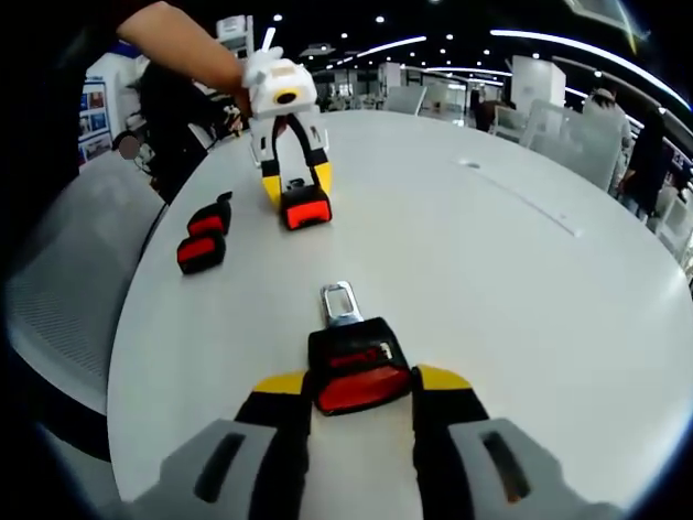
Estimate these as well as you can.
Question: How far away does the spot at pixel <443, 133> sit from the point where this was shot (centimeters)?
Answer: 66.8

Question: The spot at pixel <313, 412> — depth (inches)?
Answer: 4.2

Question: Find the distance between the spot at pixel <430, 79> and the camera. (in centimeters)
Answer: 457.1

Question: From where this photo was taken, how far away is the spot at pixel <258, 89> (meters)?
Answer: 0.183

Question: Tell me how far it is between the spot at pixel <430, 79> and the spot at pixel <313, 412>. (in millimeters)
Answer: 7031

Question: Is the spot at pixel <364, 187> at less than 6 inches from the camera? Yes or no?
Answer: No.

